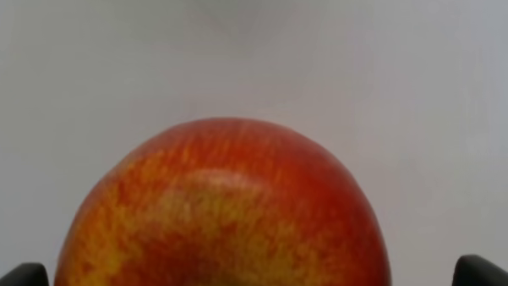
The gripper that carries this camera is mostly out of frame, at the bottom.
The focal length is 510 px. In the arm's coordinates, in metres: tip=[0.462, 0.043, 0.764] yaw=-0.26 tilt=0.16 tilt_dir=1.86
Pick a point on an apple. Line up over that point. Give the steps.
Apple: at (231, 232)
Where the gripper would land: (255, 274)
Error right in the picture ≈ -0.004 m
Error up in the picture ≈ 0.018 m
Picture right, in the arm's axes = (cos(yaw), sin(yaw)) = (cos(-0.26), sin(-0.26)) = (0.966, -0.257)
Picture up, in the arm's axes = (-sin(yaw), cos(yaw)) = (0.257, 0.966)
Move = error right · picture right + error up · picture up = -0.004 · (0.966, -0.257) + 0.018 · (0.257, 0.966) = (0.001, 0.018) m
New position = tip + move = (0.462, 0.043) + (0.001, 0.018) = (0.463, 0.061) m
Distance to move = √(0.001² + 0.018²) = 0.018 m
Lined up already (within 0.02 m)? 0.018 < 0.02, so yes
